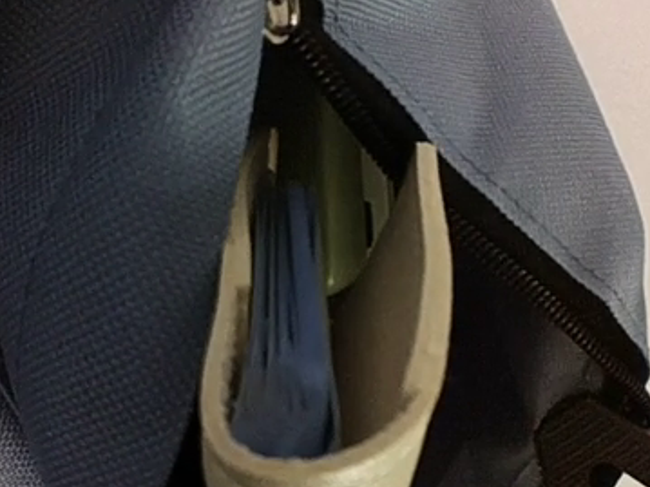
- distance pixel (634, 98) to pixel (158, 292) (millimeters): 623
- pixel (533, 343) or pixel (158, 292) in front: pixel (158, 292)
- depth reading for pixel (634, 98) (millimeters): 573
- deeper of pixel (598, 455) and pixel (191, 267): pixel (598, 455)
